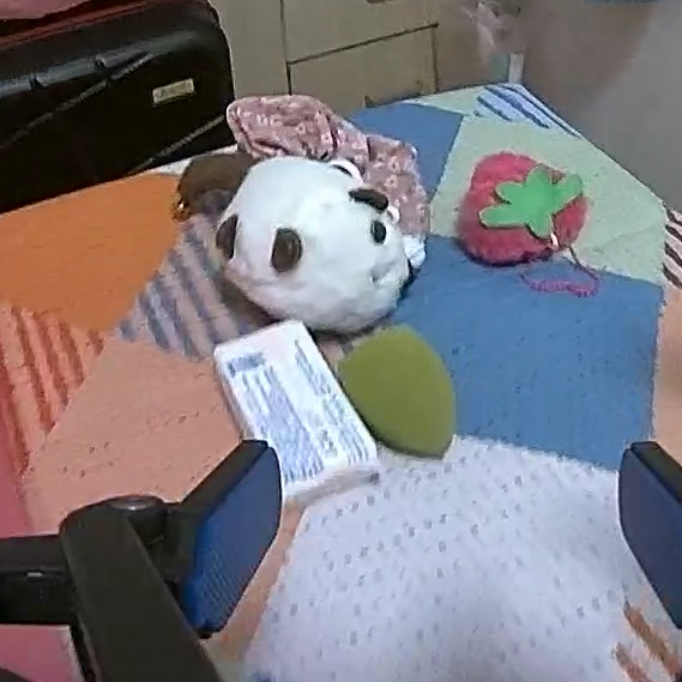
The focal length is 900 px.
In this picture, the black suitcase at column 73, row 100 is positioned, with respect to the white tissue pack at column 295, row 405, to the left.
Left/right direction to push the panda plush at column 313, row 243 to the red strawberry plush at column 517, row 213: right.
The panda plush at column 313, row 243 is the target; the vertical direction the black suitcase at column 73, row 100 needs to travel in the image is down.
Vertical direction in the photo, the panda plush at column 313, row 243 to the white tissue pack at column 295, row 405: down.
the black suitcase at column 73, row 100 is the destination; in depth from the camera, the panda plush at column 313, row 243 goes farther
